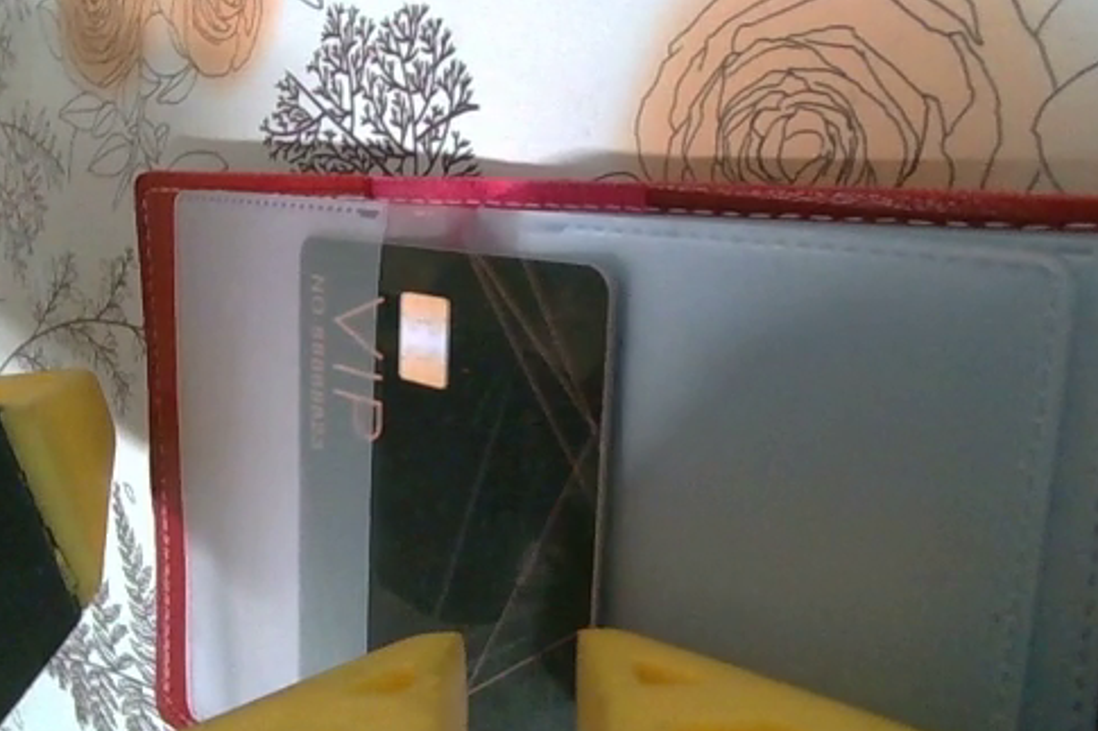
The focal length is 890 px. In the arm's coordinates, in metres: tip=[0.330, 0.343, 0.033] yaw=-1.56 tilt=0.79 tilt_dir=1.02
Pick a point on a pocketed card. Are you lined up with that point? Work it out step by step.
Pocketed card: pixel (456, 367)
Spot straight below the gripper: (582, 640)
Error right in the picture: about -0.018 m
Error up in the picture: about 0.031 m
Picture right, in the arm's axes = (cos(yaw), sin(yaw)) = (cos(-1.56), sin(-1.56)) = (0.011, -1.000)
Picture up, in the arm's axes = (-sin(yaw), cos(yaw)) = (1.000, 0.011)
Move = error right * picture right + error up * picture up = -0.018 * (0.011, -1.000) + 0.031 * (1.000, 0.011) = (0.031, 0.018) m
New position = tip + move = (0.330, 0.343) + (0.031, 0.018) = (0.361, 0.361) m
Distance to move = sqrt(0.031^2 + 0.018^2) = 0.036 m
Lined up (within 0.02 m)? 0.036 >= 0.02, so no
